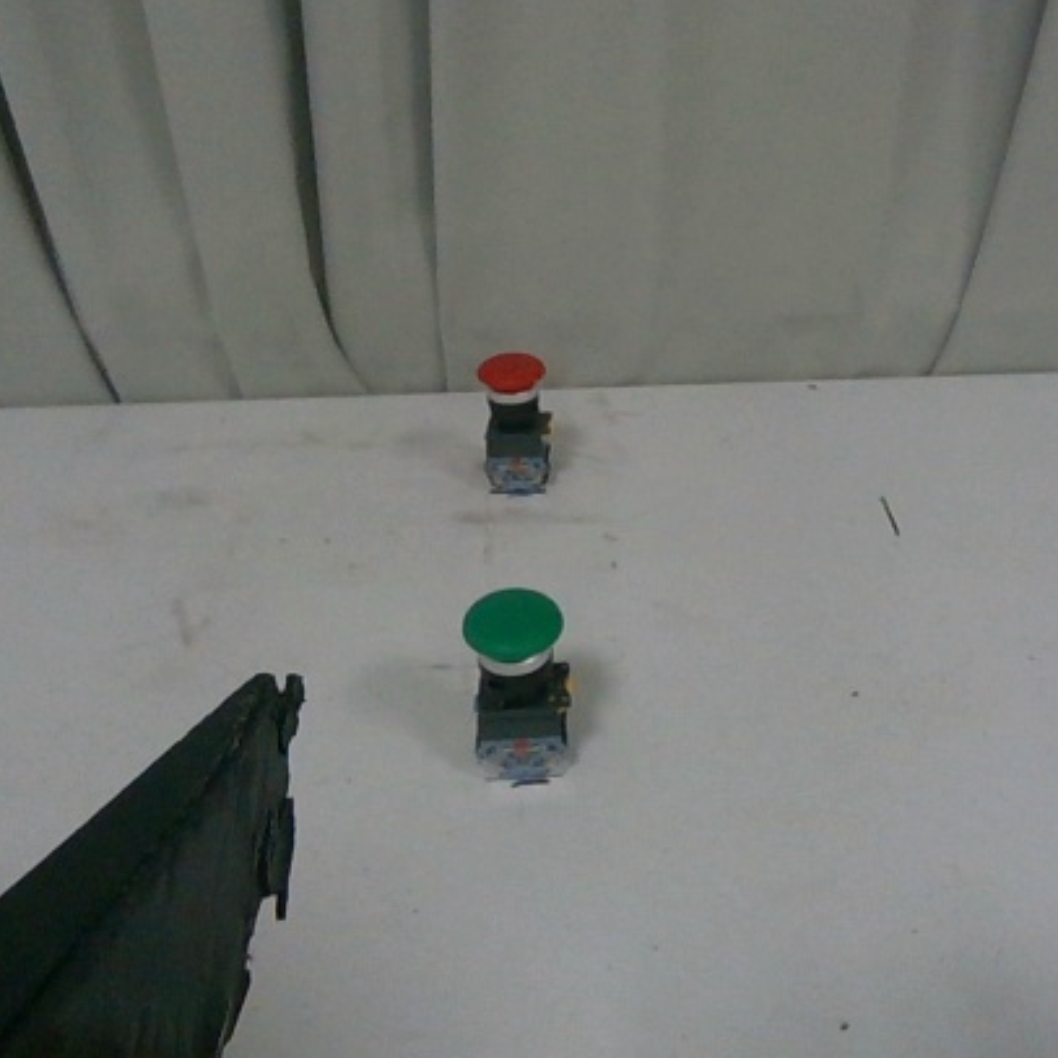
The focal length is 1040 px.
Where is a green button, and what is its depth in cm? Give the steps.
Position in the image: (510, 627)
Edges: (464, 625), (562, 625)
Size in the image = 562 - 464 = 98 px
Physical size: about 3.8 cm
Distance from the camera = focal length * physical size / size in the image = 1040 * 3.8 / 98 = 40.3 cm
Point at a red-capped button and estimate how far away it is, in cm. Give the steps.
Position in the image: (516, 370)
Edges: (479, 374), (544, 374)
Size in the image = 544 - 479 = 65 px
Physical size: about 3.7 cm
Distance from the camera = focal length * physical size / size in the image = 1040 * 3.7 / 65 = 59.2 cm
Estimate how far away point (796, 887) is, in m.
0.378
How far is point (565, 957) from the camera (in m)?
0.357
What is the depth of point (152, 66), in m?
0.578
